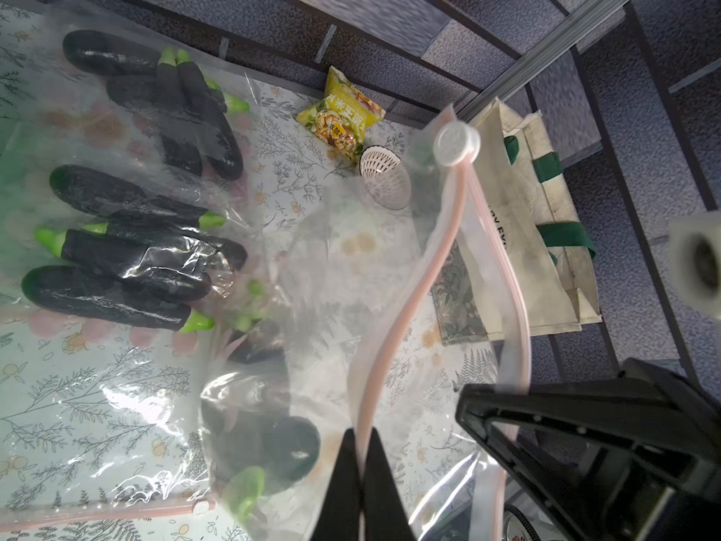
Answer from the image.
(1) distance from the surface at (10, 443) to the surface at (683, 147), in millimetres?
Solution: Roughly 887 mm.
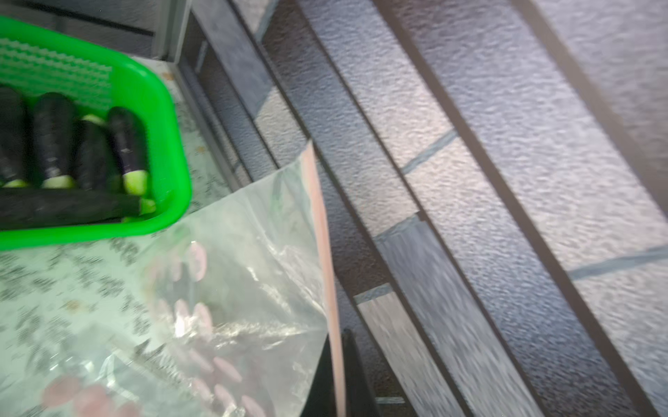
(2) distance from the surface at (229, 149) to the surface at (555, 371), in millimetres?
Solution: Roughly 601 mm.
